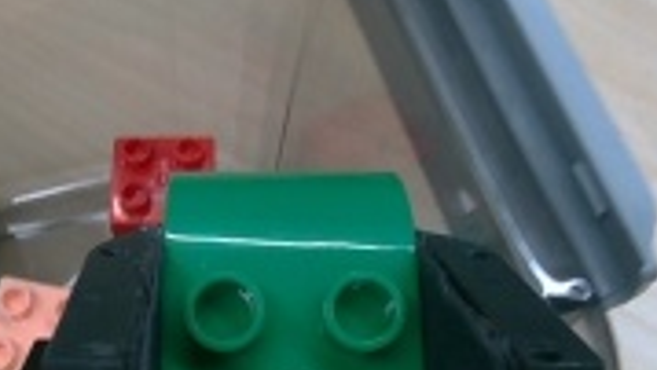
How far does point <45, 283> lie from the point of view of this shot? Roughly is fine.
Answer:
24 cm
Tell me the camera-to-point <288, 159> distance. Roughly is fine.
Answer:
23 cm
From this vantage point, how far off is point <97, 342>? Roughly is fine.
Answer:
7 cm
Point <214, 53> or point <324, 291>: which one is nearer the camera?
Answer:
point <324, 291>
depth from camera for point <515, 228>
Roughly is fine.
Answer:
13 cm
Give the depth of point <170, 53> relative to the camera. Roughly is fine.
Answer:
23 cm
